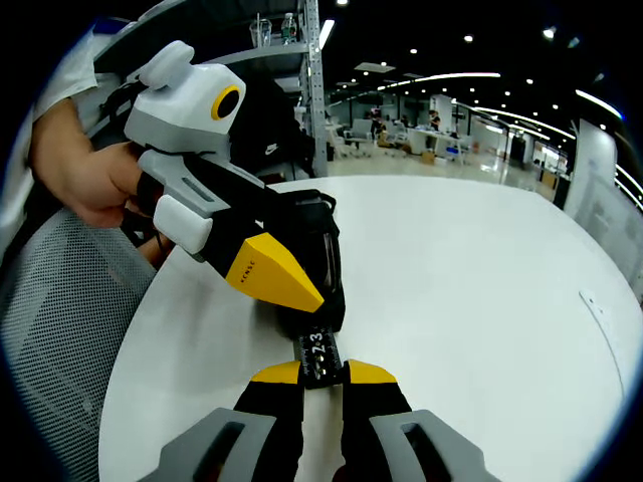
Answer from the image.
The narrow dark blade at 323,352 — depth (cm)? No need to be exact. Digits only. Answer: 12
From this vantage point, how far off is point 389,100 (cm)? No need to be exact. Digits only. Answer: 450
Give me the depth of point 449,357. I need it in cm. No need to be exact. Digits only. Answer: 13
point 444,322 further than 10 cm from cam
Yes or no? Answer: Yes.
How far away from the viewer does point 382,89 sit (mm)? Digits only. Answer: 4358
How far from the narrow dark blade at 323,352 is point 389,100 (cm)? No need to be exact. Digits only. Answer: 638
